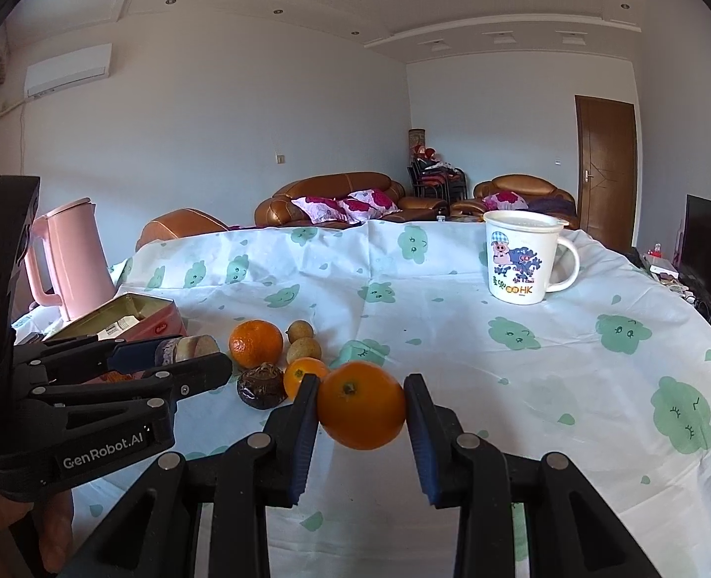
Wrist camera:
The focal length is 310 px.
Check whether the distance from the camera to the spot at (512, 439) exceeds 0.09 m.
Yes.

distance from camera to the spot at (580, 224) (meters)? Roughly is fine.
3.2

What's the camera's distance to the spot at (174, 117) (meters)? Roughly is fine.
2.0

Nearer to camera: the spot at (489, 468), or the spot at (331, 217)?
spot at (489, 468)

What's the distance to the spot at (251, 97) from the camera position (meters)? Roughly is fine.
2.4

